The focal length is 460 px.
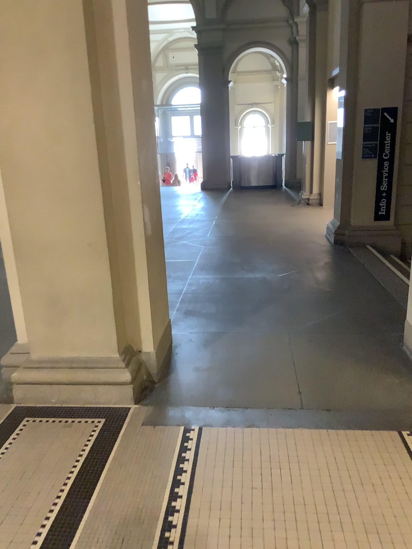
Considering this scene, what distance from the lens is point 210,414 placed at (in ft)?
8.59

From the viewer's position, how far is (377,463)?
215cm

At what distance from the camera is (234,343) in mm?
3525

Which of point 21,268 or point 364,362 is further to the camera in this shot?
point 364,362

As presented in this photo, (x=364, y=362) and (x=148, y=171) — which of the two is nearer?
(x=148, y=171)

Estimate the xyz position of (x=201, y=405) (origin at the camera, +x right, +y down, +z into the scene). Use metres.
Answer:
(-0.02, 0.81, 2.71)

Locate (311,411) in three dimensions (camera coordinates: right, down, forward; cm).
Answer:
(60, 81, 258)

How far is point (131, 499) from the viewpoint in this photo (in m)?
2.00

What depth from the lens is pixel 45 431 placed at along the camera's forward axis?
2510mm

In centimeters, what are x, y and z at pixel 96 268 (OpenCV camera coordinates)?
(-62, 0, 261)

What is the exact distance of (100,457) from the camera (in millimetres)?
2270

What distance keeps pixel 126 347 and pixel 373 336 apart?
1916 millimetres

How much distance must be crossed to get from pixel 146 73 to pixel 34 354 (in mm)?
1876

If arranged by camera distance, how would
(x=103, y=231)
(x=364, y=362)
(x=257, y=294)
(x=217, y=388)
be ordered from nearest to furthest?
(x=103, y=231), (x=217, y=388), (x=364, y=362), (x=257, y=294)

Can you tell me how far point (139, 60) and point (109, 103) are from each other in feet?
1.41

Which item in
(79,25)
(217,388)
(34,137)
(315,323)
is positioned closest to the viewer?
(79,25)

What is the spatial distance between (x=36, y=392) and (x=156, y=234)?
48.9 inches

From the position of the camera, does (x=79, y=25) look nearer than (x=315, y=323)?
Yes

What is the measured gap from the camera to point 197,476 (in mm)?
2121

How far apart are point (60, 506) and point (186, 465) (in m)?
0.59

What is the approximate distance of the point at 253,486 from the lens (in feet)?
6.70

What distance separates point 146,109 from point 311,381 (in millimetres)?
2027

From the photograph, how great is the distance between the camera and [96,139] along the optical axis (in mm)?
2551
